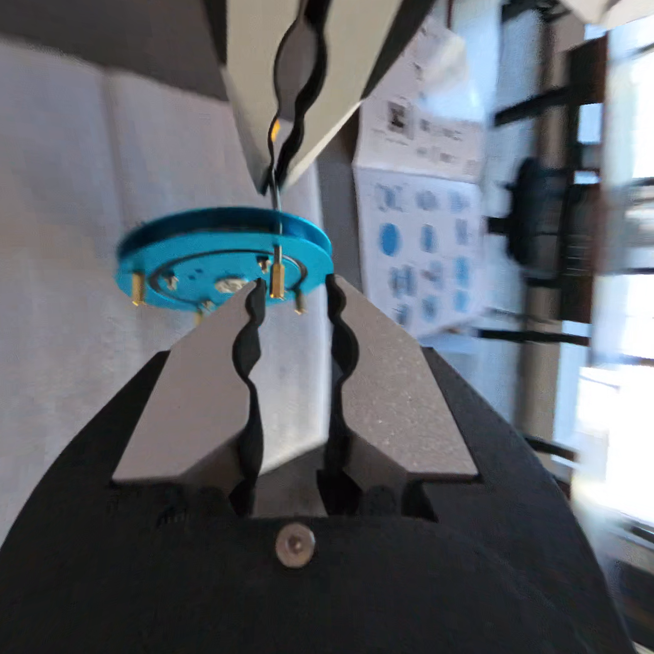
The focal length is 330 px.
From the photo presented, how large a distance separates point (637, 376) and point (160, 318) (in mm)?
3564

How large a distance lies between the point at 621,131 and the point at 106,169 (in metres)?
1.605

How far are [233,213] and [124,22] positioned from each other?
0.181 m

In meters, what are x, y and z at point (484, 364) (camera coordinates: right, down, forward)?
(1.101, 0.261, 2.525)

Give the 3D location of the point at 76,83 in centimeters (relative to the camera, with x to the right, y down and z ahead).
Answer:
(-14.9, -14.4, 17.7)

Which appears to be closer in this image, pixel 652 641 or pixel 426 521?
pixel 426 521

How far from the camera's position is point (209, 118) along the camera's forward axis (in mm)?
235

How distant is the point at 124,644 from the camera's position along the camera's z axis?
4.1 centimetres

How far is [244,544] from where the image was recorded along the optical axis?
51 millimetres

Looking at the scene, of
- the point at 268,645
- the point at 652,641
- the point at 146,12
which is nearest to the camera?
the point at 268,645

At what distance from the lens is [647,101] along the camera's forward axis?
282.0 cm

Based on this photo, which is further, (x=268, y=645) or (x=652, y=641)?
(x=652, y=641)

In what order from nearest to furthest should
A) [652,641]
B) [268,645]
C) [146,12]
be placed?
[268,645] → [146,12] → [652,641]

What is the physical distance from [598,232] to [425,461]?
51.02 inches

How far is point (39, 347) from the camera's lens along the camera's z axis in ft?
0.569

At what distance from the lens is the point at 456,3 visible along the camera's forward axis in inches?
19.77

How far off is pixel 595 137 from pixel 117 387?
155.9 centimetres

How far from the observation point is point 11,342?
0.165 meters

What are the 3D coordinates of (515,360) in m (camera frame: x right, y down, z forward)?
(1.527, 0.263, 2.942)

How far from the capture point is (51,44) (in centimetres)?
16.9

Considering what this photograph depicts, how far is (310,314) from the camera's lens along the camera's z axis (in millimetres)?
319

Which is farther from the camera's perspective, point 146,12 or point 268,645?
point 146,12

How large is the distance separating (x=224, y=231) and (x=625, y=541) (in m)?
2.367
